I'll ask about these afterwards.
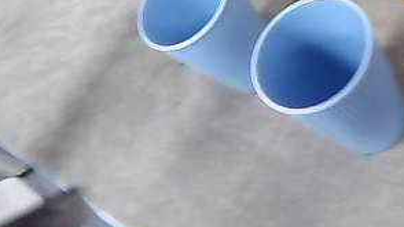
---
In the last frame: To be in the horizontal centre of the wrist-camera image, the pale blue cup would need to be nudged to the left.
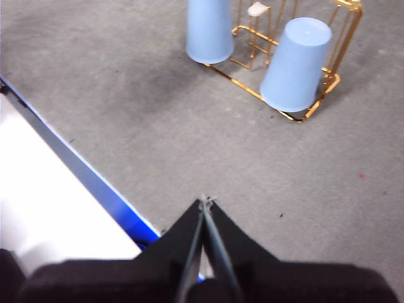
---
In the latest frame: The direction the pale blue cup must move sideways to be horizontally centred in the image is left.
